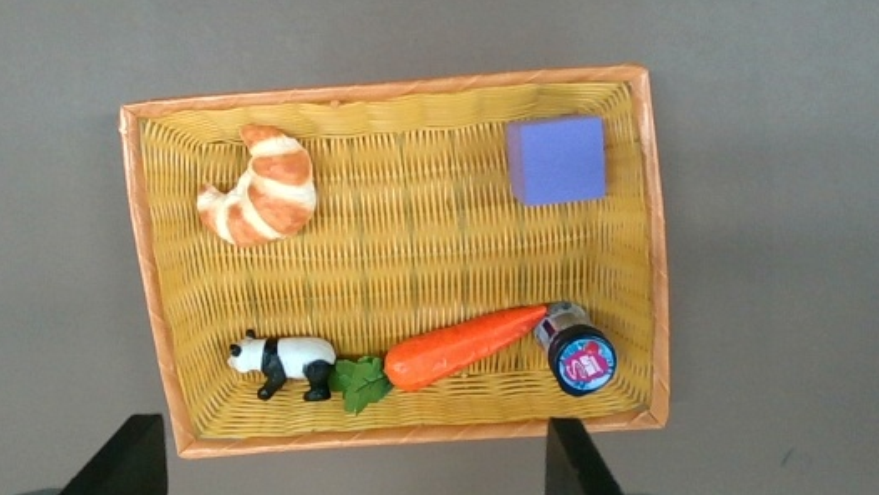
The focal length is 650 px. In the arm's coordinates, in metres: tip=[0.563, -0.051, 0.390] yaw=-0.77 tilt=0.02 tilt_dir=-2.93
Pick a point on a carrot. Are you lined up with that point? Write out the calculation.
Carrot: at (426, 358)
Spot straight below the gripper: (390, 235)
Error right in the picture ≈ 0.027 m
Error up in the picture ≈ -0.099 m
Picture right, in the arm's axes = (cos(yaw), sin(yaw)) = (cos(-0.77), sin(-0.77)) = (0.718, -0.696)
Picture up, in the arm's axes = (-sin(yaw), cos(yaw)) = (0.696, 0.718)
Move = error right × picture right + error up × picture up = 0.027 × (0.718, -0.696) + (-0.099) × (0.696, 0.718) = (-0.050, -0.090) m
Goal = tip + move = (0.563, -0.051) + (-0.050, -0.090) = (0.513, -0.141) m
Distance to move = √((-0.050)² + (-0.090)²) = 0.103 m
Lined up (within 0.02 m)? 0.103 ≥ 0.02, so no
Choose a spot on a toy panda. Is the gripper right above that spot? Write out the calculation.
Toy panda: at (281, 358)
Spot straight below the gripper: (390, 235)
Error right in the picture ≈ -0.093 m
Error up in the picture ≈ -0.097 m
Picture right, in the arm's axes = (cos(yaw), sin(yaw)) = (cos(-0.77), sin(-0.77)) = (0.718, -0.696)
Picture up, in the arm's axes = (-sin(yaw), cos(yaw)) = (0.696, 0.718)
Move = error right × picture right + error up × picture up = -0.093 × (0.718, -0.696) + (-0.097) × (0.696, 0.718) = (-0.134, -0.005) m
Goal = tip + move = (0.563, -0.051) + (-0.134, -0.005) = (0.429, -0.056) m
Distance to move = √((-0.134)² + (-0.005)²) = 0.134 m
Lined up (within 0.02 m)? 0.134 ≥ 0.02, so no
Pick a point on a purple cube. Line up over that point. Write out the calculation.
Purple cube: at (555, 158)
Spot straight below the gripper: (390, 235)
Error right in the picture ≈ 0.124 m
Error up in the picture ≈ 0.065 m
Picture right, in the arm's axes = (cos(yaw), sin(yaw)) = (cos(-0.77), sin(-0.77)) = (0.718, -0.696)
Picture up, in the arm's axes = (-sin(yaw), cos(yaw)) = (0.696, 0.718)
Move = error right × picture right + error up × picture up = 0.124 × (0.718, -0.696) + 0.065 × (0.696, 0.718) = (0.134, -0.040) m
Goal = tip + move = (0.563, -0.051) + (0.134, -0.040) = (0.697, -0.091) m
Distance to move = √(0.134² + (-0.040)²) = 0.140 m
Lined up already (within 0.02 m)? 0.140 ≥ 0.02, so no
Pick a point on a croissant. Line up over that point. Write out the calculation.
Croissant: at (269, 204)
Spot straight below the gripper: (390, 235)
Error right in the picture ≈ -0.092 m
Error up in the picture ≈ 0.033 m
Picture right, in the arm's axes = (cos(yaw), sin(yaw)) = (cos(-0.77), sin(-0.77)) = (0.718, -0.696)
Picture up, in the arm's axes = (-sin(yaw), cos(yaw)) = (0.696, 0.718)
Move = error right × picture right + error up × picture up = -0.092 × (0.718, -0.696) + 0.033 × (0.696, 0.718) = (-0.043, 0.088) m
Goal = tip + move = (0.563, -0.051) + (-0.043, 0.088) = (0.520, 0.037) m
Distance to move = √((-0.043)² + 0.088²) = 0.098 m
Lined up already (within 0.02 m)? 0.098 ≥ 0.02, so no
